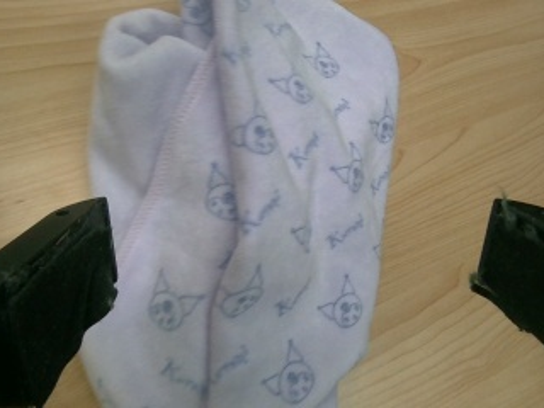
- how far is it the spot at pixel 356,65 to the crumpled lilac cat-print cloth at 255,196
Report lengths in centimetres. Return JSON.
- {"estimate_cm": 13.3}
- Is the separation between the crumpled lilac cat-print cloth at 255,196 and the camera under 8cm? Return JSON.
- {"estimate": false}
- For this image, is the camera closer to the spot at pixel 356,65 or not, when compared with the spot at pixel 313,296? Return JSON.
- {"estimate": false}
- Where along the depth axis is the spot at pixel 158,114, counting from the camera, in centimetres? Return JSON.
- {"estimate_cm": 19.4}
- Compute the depth of the spot at pixel 70,39 in camera coordinates. Report lengths in centimetres. Return JSON.
- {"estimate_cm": 21.0}
- is the spot at pixel 286,357 behind the spot at pixel 395,75 depth-wise
Return JSON.
- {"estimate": false}
- How far is the spot at pixel 189,85 from where the picture was taken, in centimetres? Return JSON.
- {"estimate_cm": 19.0}
- how far is it the spot at pixel 70,39 to the spot at pixel 158,114
Report lengths in centimetres. Return JSON.
- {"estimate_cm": 7.7}
